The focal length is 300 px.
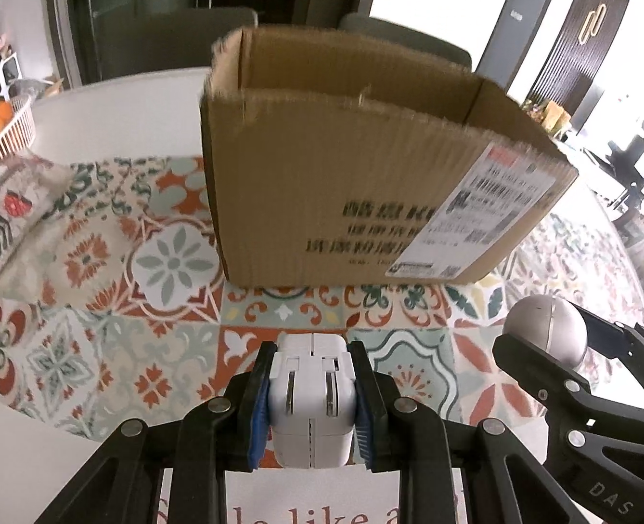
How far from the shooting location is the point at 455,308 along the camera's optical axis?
9.84 inches

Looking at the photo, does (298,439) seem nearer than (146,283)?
Yes

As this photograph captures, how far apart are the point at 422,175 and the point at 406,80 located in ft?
0.498

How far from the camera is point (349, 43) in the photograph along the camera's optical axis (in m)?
0.196

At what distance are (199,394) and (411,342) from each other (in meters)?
0.166

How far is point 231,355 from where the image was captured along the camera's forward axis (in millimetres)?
195

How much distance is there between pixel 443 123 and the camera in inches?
4.54

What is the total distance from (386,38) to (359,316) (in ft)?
2.319

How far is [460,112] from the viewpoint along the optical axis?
0.254m

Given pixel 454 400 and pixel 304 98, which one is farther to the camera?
pixel 454 400

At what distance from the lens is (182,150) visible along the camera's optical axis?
0.305m

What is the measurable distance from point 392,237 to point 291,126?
0.102 metres

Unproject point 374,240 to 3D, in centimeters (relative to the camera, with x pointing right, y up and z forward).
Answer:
(3.3, 1.4, 18.5)

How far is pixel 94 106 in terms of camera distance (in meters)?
0.352

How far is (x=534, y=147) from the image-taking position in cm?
18.2

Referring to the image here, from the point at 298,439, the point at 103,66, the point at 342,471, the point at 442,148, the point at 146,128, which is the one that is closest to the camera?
the point at 298,439

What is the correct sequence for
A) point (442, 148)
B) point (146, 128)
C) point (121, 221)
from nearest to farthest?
point (442, 148)
point (121, 221)
point (146, 128)

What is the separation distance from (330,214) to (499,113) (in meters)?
0.204

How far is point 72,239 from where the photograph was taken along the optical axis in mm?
216

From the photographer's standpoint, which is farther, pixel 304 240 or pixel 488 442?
pixel 304 240

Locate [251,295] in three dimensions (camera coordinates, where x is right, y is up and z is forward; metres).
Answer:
(-0.055, -0.026, 0.223)

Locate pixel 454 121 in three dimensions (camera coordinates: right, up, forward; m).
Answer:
(0.139, 0.149, 0.264)

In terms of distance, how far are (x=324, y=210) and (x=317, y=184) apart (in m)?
0.019
